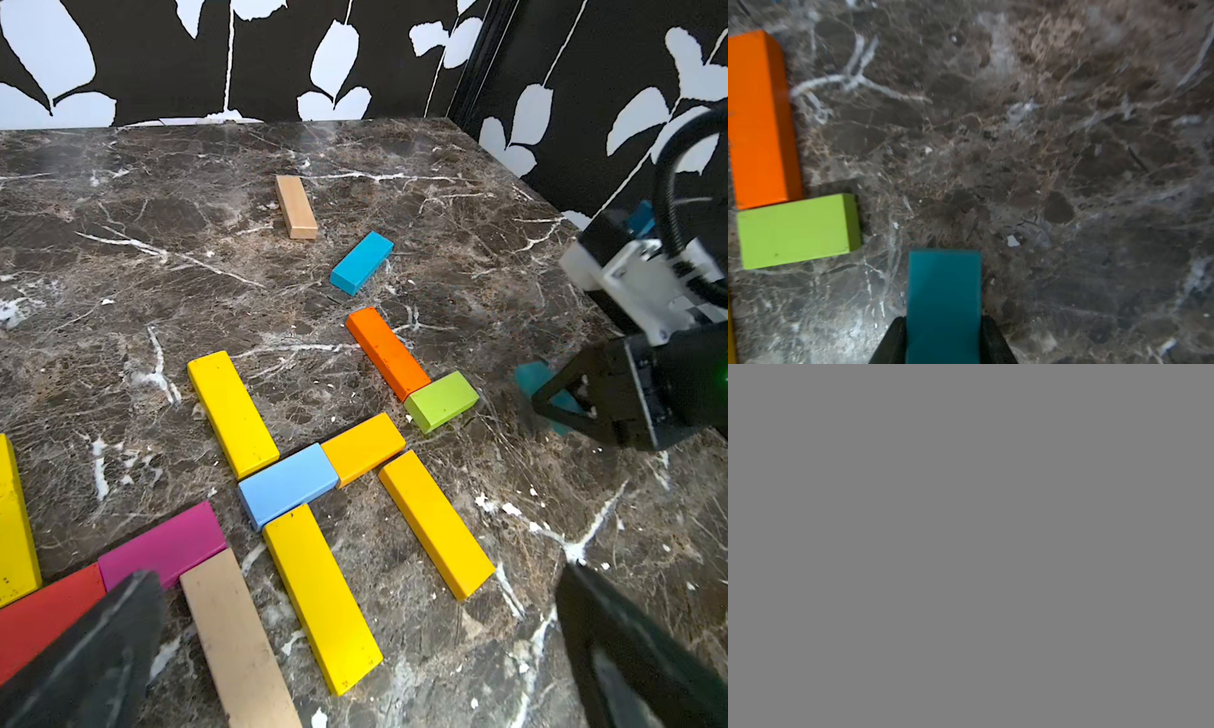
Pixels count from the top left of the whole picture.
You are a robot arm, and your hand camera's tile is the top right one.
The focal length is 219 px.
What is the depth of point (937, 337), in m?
0.084
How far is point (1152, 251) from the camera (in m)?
0.119
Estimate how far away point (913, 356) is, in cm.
8.4
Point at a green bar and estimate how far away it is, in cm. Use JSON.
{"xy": [797, 232], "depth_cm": 11.6}
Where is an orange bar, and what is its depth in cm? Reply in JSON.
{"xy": [758, 118], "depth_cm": 11.9}
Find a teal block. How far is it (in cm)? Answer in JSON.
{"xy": [944, 287], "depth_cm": 8.6}
